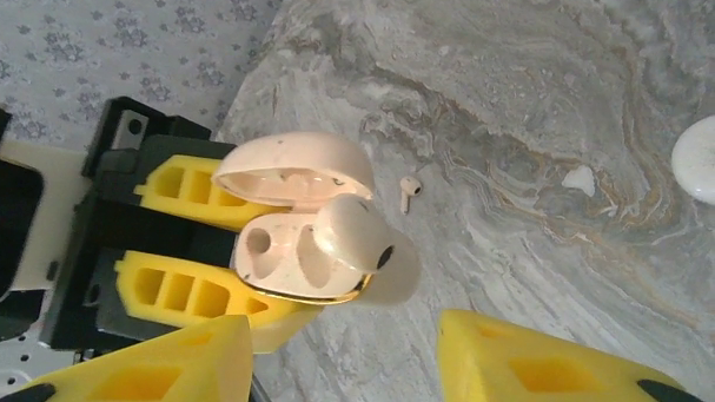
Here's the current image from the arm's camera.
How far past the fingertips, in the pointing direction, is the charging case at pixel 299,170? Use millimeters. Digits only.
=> 39
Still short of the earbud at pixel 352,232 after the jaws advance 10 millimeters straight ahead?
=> yes
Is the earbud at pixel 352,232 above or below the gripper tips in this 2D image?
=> above
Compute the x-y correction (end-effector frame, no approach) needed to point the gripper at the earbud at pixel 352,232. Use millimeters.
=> 2 to the right / 8 up
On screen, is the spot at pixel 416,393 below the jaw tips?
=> yes
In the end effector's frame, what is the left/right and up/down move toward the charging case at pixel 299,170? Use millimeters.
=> 12 to the left / 17 up
